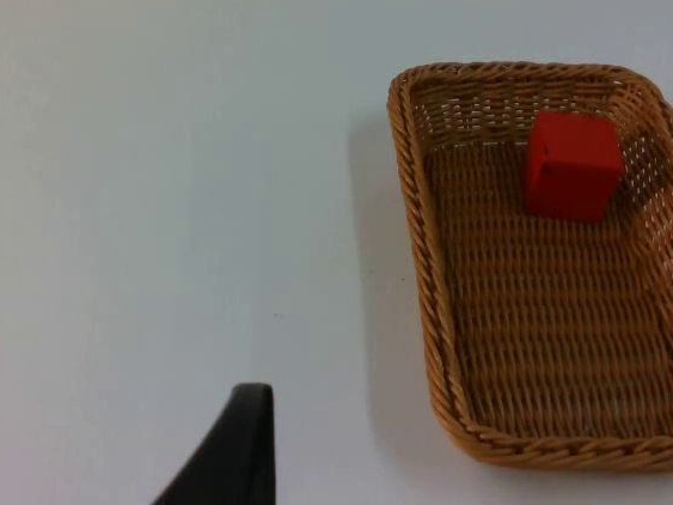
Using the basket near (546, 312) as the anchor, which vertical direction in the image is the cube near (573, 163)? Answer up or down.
up

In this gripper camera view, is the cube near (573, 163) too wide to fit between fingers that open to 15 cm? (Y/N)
N

